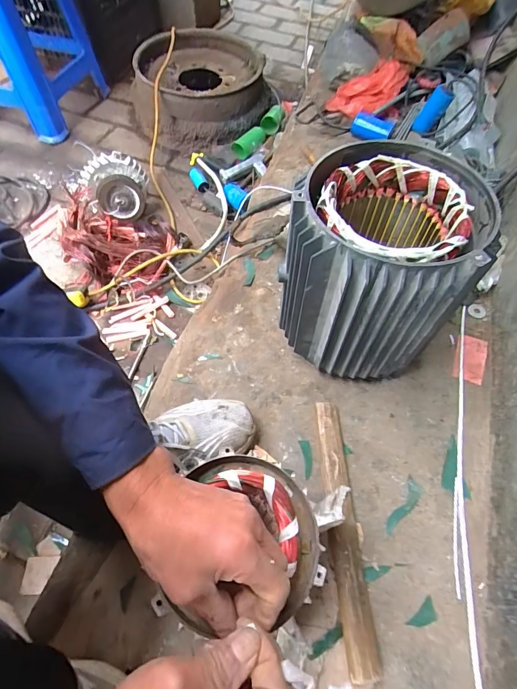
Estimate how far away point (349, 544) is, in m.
0.466
